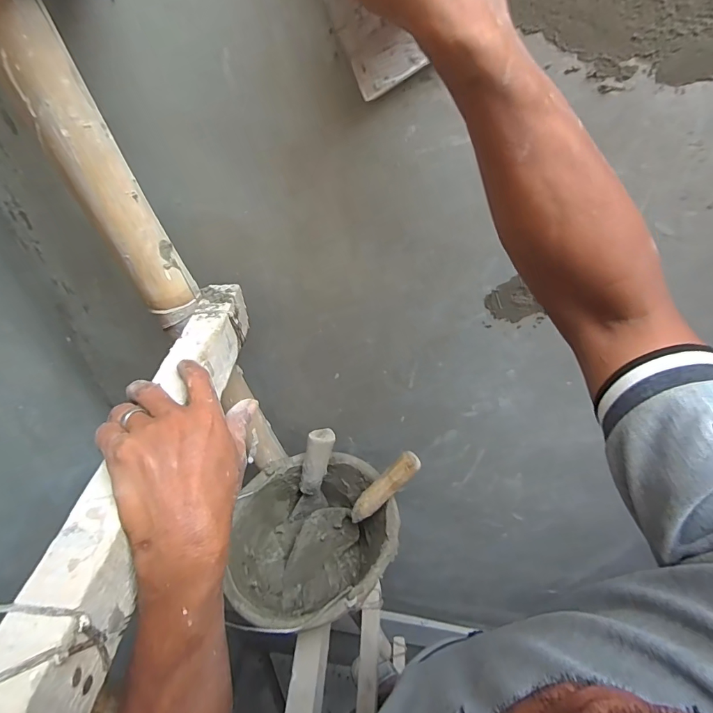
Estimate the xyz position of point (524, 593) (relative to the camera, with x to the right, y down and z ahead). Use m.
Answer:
(0.457, 0.644, 1.113)

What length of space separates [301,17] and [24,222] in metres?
0.400

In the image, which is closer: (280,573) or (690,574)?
(690,574)

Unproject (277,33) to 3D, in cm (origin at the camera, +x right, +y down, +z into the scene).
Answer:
(-6.0, -24.6, 31.2)

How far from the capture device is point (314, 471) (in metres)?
0.605

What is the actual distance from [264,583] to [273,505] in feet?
0.359

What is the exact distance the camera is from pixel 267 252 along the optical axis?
1.490 feet

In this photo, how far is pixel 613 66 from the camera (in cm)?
29.5

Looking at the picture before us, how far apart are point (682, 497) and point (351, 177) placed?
33.7 centimetres

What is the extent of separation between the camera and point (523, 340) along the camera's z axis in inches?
19.29

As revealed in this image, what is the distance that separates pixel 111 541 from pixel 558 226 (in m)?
0.330

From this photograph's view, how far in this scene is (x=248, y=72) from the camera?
1.093ft

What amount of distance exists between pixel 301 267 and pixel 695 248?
0.386m

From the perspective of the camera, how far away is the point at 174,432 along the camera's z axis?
274mm

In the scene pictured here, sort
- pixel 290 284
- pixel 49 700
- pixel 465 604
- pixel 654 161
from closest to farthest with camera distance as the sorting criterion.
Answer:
pixel 49 700
pixel 654 161
pixel 290 284
pixel 465 604

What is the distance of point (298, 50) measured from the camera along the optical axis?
12.48 inches

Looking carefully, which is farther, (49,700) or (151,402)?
(151,402)

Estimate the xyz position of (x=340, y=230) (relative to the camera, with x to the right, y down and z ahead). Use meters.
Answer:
(-0.016, -0.128, 0.419)

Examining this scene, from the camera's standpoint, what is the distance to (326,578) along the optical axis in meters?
0.628

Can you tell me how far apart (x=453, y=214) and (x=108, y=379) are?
1.938 feet

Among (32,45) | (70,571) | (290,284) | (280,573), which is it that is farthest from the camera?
(280,573)

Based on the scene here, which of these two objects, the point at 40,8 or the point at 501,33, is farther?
the point at 40,8

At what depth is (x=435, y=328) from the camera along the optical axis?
1.648 feet
